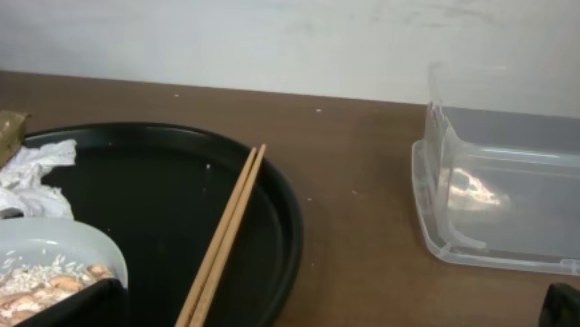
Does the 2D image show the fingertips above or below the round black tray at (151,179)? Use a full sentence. In the 2D image, the fingertips are below the round black tray at (151,179).
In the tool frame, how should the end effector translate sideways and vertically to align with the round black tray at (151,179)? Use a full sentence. Move the gripper 18.0 centimeters to the left and 13.6 centimeters down.
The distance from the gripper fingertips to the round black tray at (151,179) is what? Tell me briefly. The gap is 37.4 centimeters.
